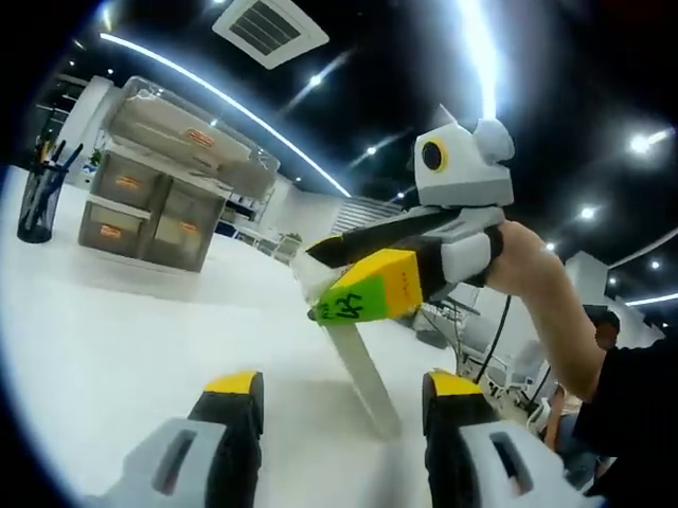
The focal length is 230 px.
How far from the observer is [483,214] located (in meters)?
0.116

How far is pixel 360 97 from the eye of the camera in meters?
2.212

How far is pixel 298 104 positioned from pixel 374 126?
120.3 centimetres

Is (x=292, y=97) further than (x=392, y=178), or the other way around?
(x=392, y=178)

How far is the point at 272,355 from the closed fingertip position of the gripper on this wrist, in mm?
116

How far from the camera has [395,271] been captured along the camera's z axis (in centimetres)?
9.0

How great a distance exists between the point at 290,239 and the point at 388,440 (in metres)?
3.951

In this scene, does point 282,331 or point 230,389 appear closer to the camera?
point 230,389

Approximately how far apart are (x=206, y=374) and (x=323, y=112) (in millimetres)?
3545

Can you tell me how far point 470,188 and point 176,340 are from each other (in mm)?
256

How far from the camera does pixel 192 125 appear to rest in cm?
15.1

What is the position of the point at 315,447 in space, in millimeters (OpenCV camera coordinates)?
(-18, 115, 109)

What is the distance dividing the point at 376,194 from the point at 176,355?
537.9 centimetres

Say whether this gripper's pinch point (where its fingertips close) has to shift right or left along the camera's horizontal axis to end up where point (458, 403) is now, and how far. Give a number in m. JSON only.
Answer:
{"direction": "right", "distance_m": 0.049}

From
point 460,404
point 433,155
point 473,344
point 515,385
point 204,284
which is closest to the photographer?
point 460,404

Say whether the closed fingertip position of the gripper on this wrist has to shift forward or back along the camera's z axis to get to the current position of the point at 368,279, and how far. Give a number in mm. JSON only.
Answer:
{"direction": "back", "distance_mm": 36}

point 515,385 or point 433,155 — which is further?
point 515,385

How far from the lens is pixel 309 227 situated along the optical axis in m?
5.731

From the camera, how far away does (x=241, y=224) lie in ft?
16.537

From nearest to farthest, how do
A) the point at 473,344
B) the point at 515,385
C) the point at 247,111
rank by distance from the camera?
1. the point at 515,385
2. the point at 247,111
3. the point at 473,344

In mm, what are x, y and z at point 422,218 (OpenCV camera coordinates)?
(62, -39, 165)

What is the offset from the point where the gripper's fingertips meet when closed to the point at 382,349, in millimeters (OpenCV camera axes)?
(72, 92, 247)

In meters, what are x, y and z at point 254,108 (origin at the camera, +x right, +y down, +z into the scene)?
(-1.522, -2.746, 2.881)

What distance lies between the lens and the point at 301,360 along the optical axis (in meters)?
0.225

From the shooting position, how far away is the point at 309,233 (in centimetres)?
569.4

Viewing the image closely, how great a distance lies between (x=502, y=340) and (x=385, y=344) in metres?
4.487

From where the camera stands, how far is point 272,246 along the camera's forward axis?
145.20 inches
